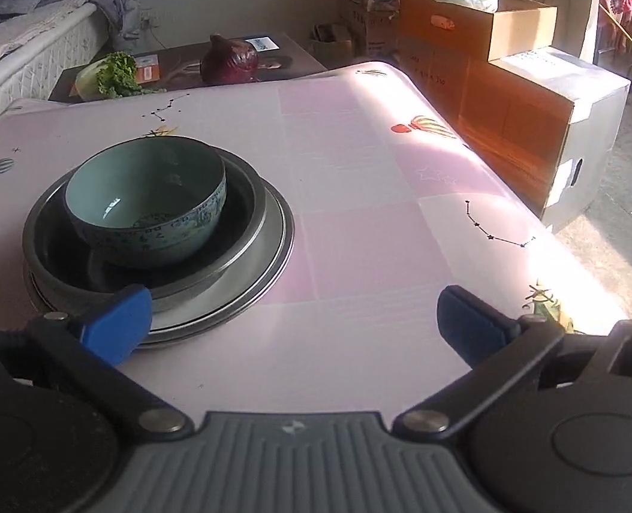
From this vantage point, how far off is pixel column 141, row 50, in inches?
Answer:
66.4 in
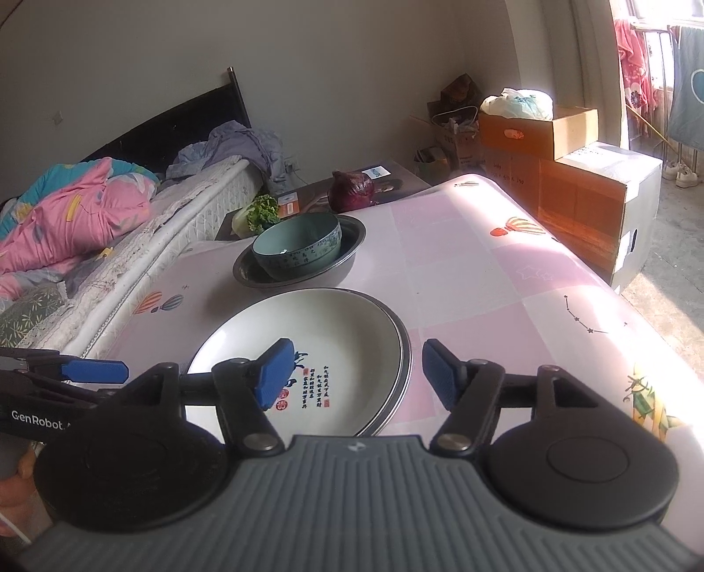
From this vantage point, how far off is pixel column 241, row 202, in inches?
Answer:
55.2 in
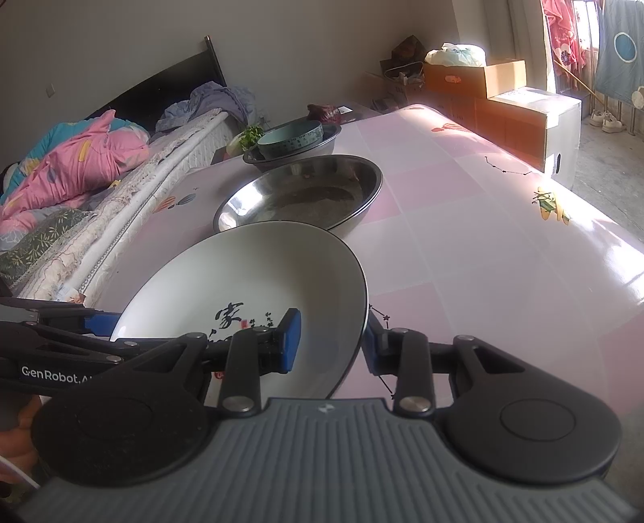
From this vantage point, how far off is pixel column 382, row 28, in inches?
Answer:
62.0 in
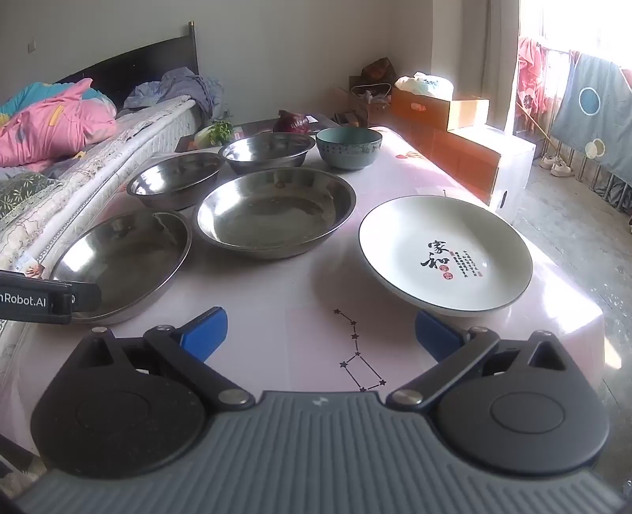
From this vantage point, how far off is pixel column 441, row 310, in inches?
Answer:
8.4 in
